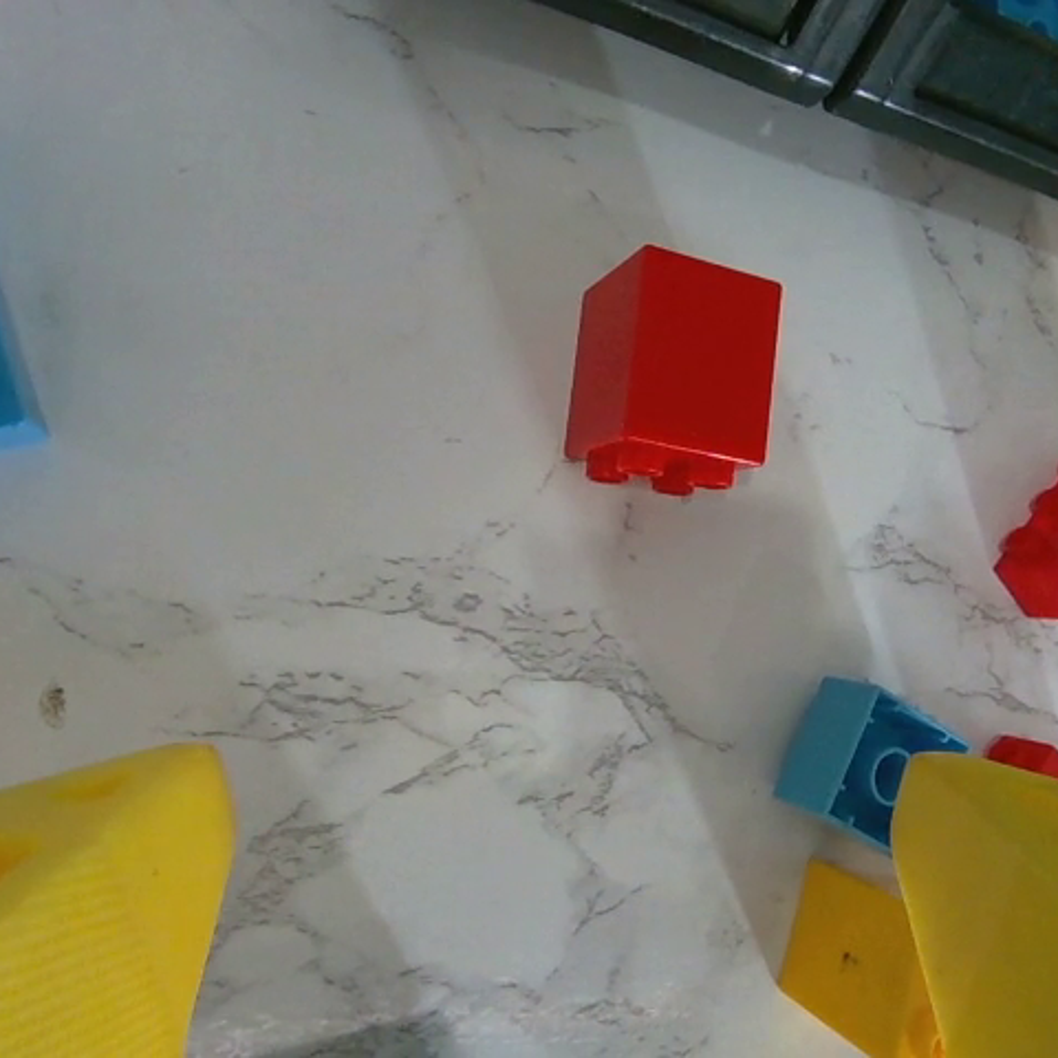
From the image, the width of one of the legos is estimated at 4.3cm.
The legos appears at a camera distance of 16.7cm.
